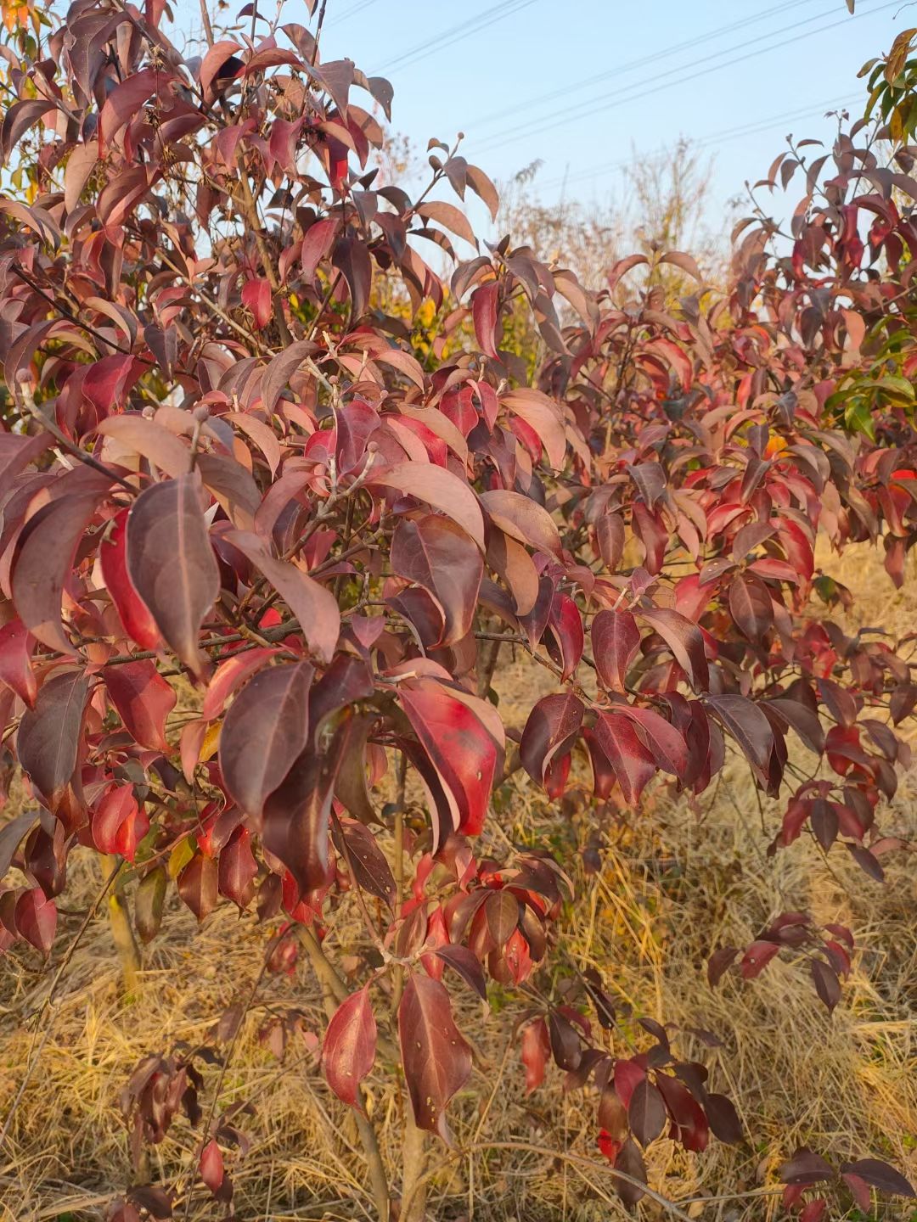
Edge to edge, the maroon leaf at (x=174, y=563) spans 1.7 inches.
The overall length of the maroon leaf at (x=174, y=563) works out to 3.5 inches.
